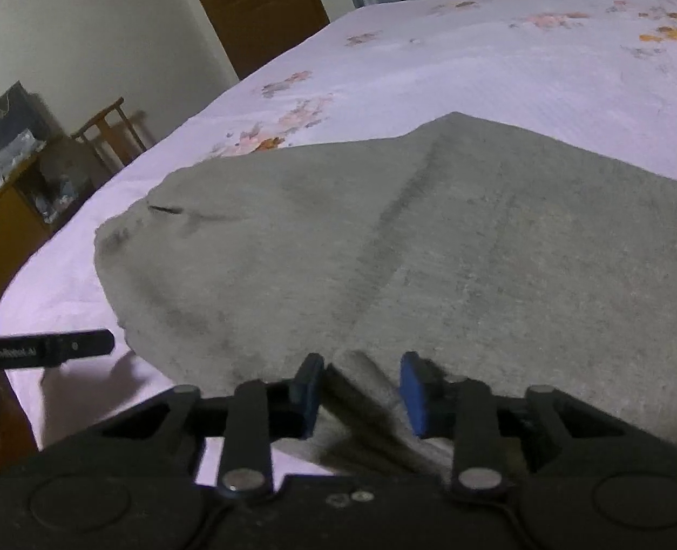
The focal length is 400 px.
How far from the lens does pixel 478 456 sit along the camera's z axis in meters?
0.063

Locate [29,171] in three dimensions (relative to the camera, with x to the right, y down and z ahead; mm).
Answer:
(-1446, -470, 1422)

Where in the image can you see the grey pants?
[481,254]

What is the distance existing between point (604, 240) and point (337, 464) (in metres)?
0.151

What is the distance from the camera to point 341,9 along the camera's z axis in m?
1.626

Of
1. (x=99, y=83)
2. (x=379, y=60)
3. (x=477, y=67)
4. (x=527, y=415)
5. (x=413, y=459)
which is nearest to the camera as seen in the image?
(x=527, y=415)

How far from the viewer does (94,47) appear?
1.664 meters

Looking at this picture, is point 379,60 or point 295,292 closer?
point 295,292

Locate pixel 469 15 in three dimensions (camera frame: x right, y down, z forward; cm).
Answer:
(24.8, -51.1, 64.2)

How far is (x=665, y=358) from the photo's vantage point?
10.5 cm

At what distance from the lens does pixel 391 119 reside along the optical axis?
0.378 m

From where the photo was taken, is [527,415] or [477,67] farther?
[477,67]

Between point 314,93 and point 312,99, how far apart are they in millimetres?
25

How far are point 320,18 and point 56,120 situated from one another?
4.848 ft

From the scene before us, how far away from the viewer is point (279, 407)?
0.319ft

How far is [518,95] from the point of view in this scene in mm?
316

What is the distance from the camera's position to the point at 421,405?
0.098 m

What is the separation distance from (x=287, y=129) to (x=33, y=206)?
153.4 cm
